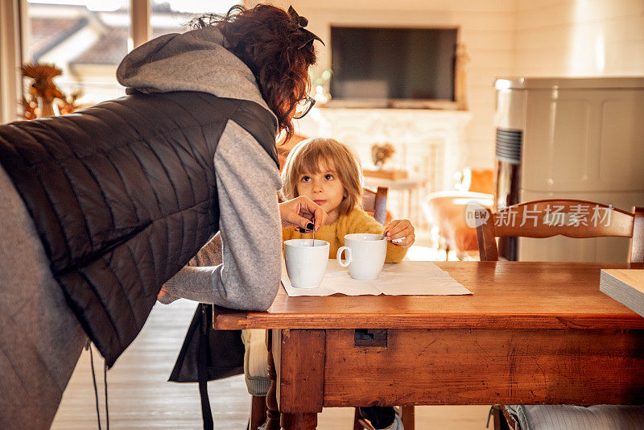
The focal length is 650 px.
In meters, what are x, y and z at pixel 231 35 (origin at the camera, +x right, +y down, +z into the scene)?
(-0.16, -0.31, 1.14)

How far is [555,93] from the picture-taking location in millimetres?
2906

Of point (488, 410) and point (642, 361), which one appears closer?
point (642, 361)

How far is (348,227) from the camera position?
6.17ft

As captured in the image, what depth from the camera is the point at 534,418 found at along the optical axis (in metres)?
1.33

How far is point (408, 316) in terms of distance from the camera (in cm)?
111

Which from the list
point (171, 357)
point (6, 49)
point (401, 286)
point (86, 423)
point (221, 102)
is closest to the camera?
point (221, 102)

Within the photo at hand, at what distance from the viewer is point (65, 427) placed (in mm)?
2158

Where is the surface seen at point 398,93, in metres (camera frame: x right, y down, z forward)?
(0.69, -1.09, 5.84)

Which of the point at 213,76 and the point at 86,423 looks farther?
the point at 86,423

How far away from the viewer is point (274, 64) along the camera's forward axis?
44.5 inches

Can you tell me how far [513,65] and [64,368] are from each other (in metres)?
5.58

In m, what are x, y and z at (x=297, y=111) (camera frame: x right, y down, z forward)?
(-0.05, -0.22, 1.40)

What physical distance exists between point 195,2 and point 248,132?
426cm

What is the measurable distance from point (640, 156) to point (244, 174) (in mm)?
2450

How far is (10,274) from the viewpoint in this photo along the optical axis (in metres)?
0.85

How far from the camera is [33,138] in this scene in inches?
35.6

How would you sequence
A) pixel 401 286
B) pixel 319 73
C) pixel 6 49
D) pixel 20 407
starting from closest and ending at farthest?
pixel 20 407
pixel 401 286
pixel 6 49
pixel 319 73

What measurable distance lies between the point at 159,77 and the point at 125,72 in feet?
0.28

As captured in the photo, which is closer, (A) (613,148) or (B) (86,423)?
(B) (86,423)

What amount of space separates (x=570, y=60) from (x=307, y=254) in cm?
410

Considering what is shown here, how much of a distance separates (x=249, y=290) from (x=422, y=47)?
5.05m

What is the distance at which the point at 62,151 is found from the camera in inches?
36.0
